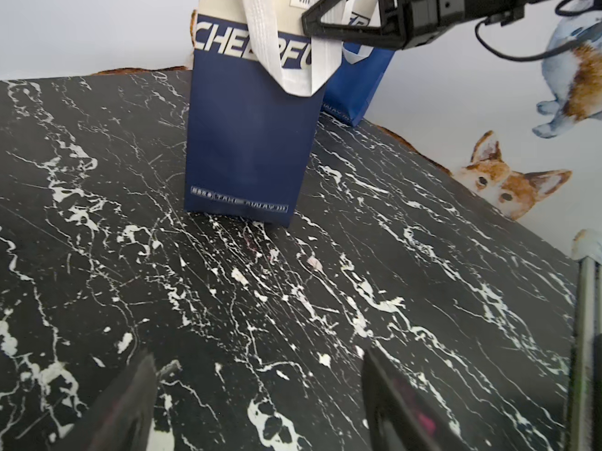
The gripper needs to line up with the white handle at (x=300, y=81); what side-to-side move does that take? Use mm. The left-right offset of the white handle at (x=300, y=81) with respect to the end effector is 33 mm right.
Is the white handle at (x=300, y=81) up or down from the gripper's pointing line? To aim directly at the white handle at (x=300, y=81), the end effector must shift, in its own frame, up.
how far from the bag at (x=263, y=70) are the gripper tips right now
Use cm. Measured at the fingertips, my distance to the bag at (x=263, y=70) is 22.1 cm.
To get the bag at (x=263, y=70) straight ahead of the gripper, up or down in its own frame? For pointing at the bag at (x=263, y=70), the required vertical shift in the tool frame is up.
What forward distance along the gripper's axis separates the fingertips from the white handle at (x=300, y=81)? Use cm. Measured along the approach axis, the fingertips are short of the white handle at (x=300, y=81) by 21.0 cm.
